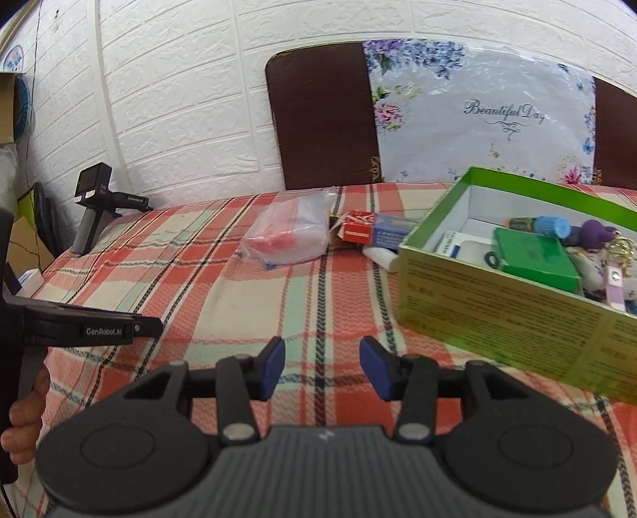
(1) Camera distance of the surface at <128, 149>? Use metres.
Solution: 0.493
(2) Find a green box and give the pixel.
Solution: <498, 327>
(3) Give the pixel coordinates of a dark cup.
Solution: No dark cup in view.
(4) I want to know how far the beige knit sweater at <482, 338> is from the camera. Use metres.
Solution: No beige knit sweater in this image.
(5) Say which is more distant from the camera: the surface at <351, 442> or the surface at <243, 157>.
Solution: surface at <243, 157>
